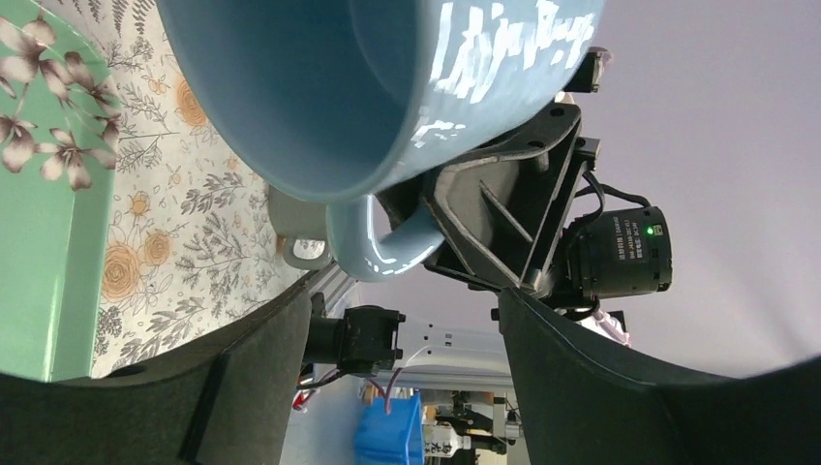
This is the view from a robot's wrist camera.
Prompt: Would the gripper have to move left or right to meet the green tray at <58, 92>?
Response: left

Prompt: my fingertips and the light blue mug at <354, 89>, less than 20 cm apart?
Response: yes

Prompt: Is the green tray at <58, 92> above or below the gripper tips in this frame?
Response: In the frame, the green tray at <58, 92> is above the gripper tips.

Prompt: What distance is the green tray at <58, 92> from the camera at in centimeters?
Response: Its depth is about 25.7 cm.

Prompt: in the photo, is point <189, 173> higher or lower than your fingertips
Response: Point <189, 173> is higher in the photo.

